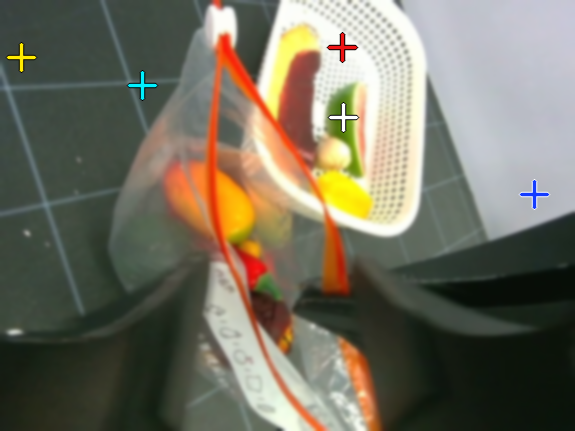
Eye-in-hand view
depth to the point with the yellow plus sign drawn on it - 31.4 cm.
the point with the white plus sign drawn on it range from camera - 47.4 cm.
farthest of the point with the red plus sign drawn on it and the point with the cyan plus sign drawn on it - The point with the red plus sign drawn on it.
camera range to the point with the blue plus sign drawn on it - 64.0 cm.
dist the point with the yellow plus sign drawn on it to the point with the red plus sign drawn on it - 42.1 cm.
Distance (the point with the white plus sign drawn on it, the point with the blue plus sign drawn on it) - 42.2 cm.
